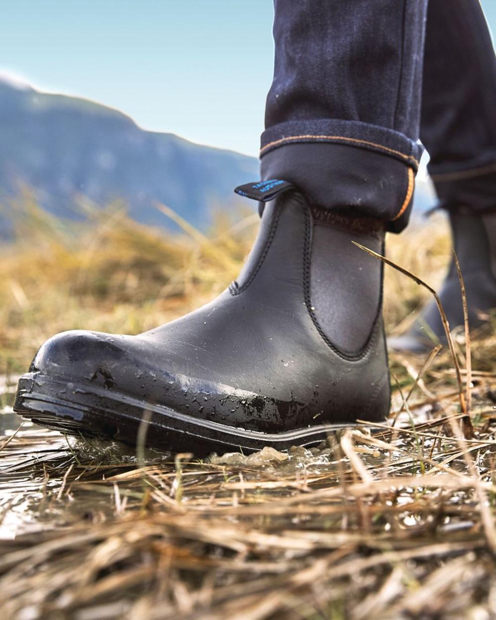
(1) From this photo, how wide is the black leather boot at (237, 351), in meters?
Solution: 0.128 meters, roughly.
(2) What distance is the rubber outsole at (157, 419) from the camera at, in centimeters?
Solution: 71.2 centimeters from the camera.
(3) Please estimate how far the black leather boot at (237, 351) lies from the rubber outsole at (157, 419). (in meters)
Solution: Roughly 0.093 meters.
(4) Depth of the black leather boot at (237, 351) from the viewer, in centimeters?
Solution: The black leather boot at (237, 351) sits about 76.5 centimeters away.
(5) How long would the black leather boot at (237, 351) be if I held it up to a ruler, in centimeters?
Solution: Around 30.3 centimeters long.
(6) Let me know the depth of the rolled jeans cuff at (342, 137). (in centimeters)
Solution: Somewhere near 79.9 centimeters.
